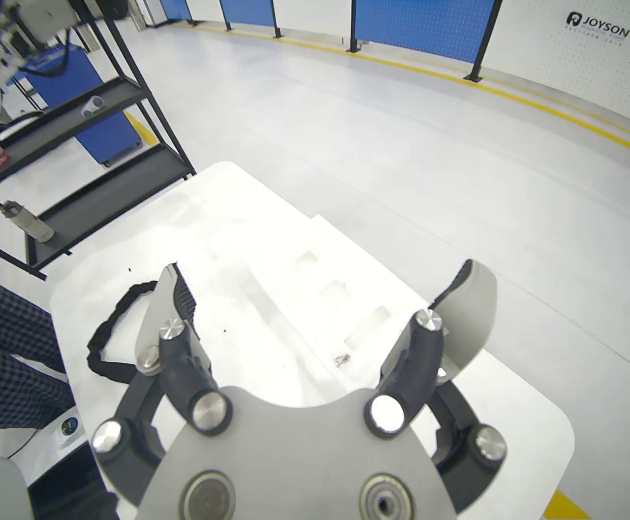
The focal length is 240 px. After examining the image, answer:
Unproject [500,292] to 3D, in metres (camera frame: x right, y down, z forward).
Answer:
(0.885, 0.192, 1.011)

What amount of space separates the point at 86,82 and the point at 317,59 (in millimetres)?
2300

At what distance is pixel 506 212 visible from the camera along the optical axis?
4.062ft

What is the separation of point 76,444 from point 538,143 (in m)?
2.802

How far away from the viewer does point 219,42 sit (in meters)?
3.522

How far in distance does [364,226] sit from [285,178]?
635 millimetres

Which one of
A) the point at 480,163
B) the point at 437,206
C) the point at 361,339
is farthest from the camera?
the point at 480,163

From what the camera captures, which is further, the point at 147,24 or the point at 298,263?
the point at 147,24

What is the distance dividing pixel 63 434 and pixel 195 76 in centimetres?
351.2

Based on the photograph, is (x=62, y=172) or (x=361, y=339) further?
(x=62, y=172)

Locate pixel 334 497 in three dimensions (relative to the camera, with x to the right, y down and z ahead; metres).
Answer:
(0.006, 0.050, 0.044)

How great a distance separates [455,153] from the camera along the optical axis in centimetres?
154.2

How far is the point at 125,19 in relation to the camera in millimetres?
4835

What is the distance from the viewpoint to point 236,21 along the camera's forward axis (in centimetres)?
352.6

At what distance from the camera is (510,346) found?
885 mm

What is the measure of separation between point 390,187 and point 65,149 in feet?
10.717

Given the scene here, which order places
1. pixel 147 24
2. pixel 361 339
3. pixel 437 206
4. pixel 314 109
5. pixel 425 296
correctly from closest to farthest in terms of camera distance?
pixel 361 339
pixel 425 296
pixel 437 206
pixel 314 109
pixel 147 24

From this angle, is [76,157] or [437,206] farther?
[76,157]

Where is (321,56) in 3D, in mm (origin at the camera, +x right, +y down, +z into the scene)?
(190, -2305, 2702)

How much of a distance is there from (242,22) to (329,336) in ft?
16.152

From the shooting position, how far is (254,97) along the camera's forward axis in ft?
7.461

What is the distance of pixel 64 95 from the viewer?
140.7cm

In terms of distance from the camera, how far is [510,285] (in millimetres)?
1019
